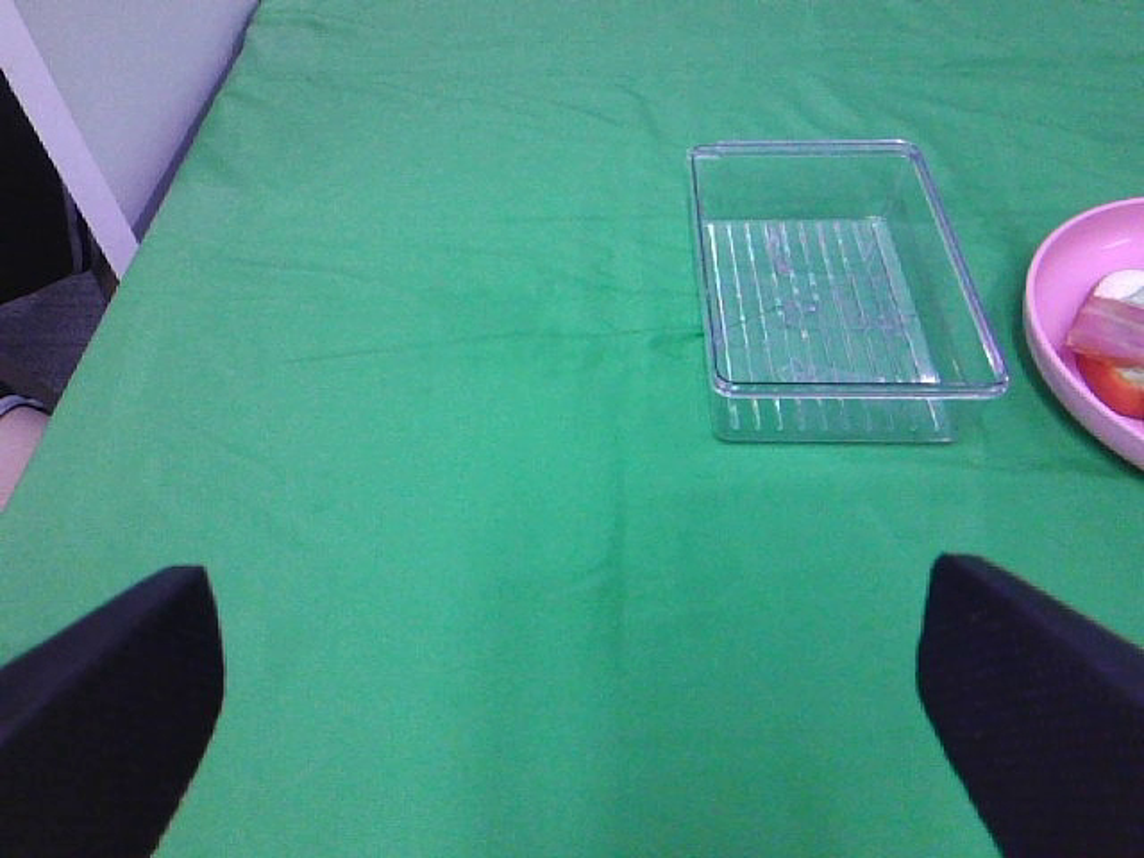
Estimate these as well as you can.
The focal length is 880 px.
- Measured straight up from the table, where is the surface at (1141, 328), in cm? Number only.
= 2.9
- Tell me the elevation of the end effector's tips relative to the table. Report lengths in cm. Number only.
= 24.4
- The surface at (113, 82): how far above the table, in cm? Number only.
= 5.6
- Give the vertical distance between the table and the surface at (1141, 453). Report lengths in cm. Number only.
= 2.2
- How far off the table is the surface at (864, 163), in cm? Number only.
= 3.5
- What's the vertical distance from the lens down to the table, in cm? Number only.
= 35.7
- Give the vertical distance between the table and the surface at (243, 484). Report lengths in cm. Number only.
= 0.0
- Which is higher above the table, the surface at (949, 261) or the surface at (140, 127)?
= surface at (949, 261)
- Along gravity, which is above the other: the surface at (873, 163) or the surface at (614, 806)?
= surface at (873, 163)
